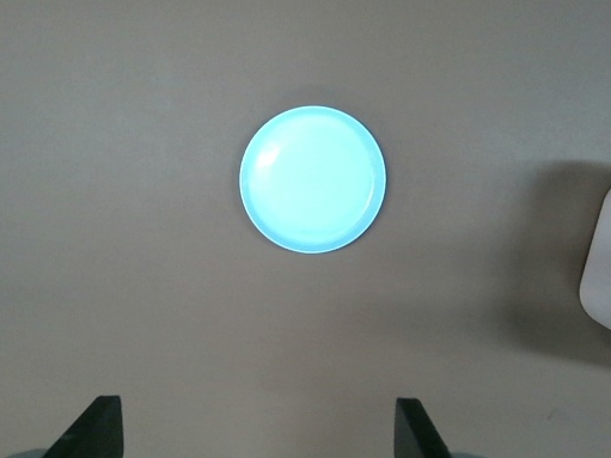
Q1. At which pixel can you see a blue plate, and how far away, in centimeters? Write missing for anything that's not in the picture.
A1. (313,178), 60.5 centimeters

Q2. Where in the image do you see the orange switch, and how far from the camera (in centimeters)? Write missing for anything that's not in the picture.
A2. missing

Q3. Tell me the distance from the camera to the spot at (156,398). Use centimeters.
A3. 64.5 centimeters

